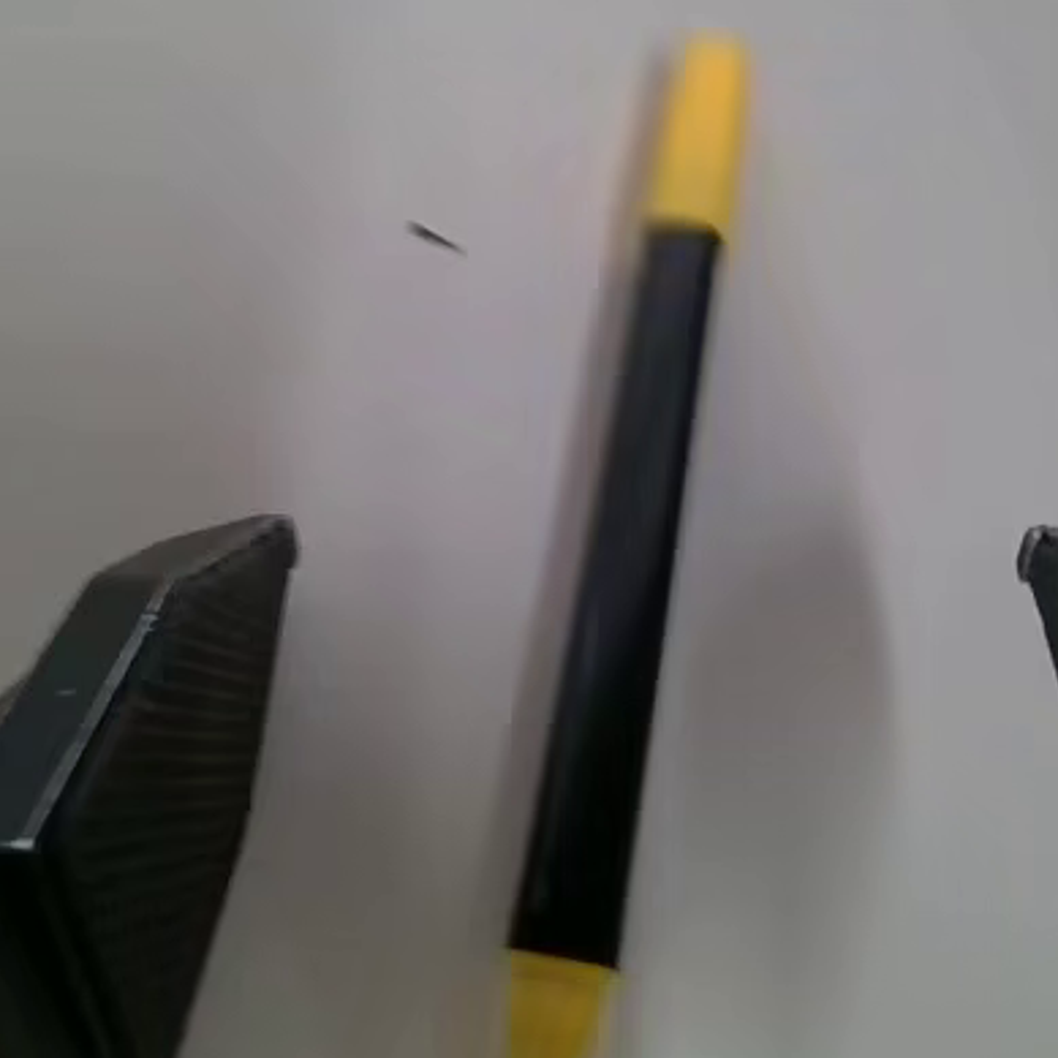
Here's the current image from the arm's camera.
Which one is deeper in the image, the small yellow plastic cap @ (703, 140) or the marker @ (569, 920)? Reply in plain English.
Seen from the camera, of the marker @ (569, 920) and the small yellow plastic cap @ (703, 140) the further one is the small yellow plastic cap.
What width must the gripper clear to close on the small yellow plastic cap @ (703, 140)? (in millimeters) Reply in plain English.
The breadth of the small yellow plastic cap @ (703, 140) is about 10 millimeters.
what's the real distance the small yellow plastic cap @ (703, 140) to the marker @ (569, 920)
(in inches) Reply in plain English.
The segment joining the small yellow plastic cap @ (703, 140) and the marker @ (569, 920) has a length of 3.6 inches.
